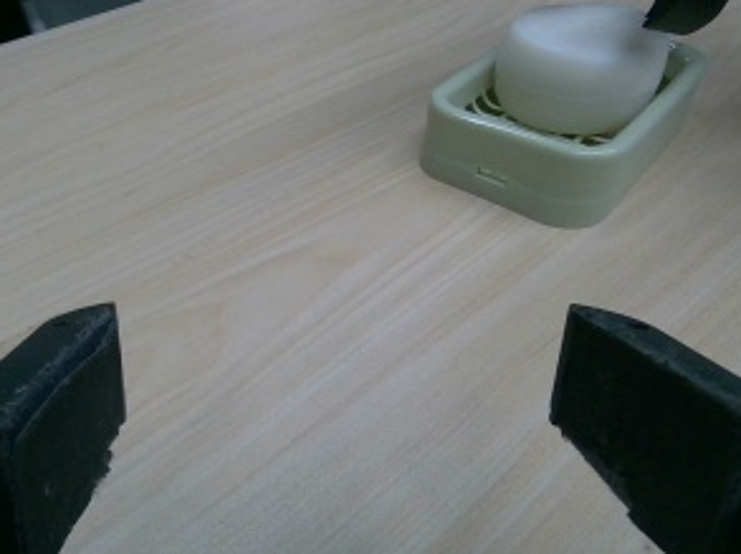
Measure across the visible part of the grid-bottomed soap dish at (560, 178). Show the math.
True size ≈ 11.9 cm
Edge pixels: (422, 149), (677, 132)
Size in pixels = √((677 − 422)² + (149 − 132)²) = 256 px
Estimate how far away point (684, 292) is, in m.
0.200
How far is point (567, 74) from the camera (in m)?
0.220
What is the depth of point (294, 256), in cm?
22.8
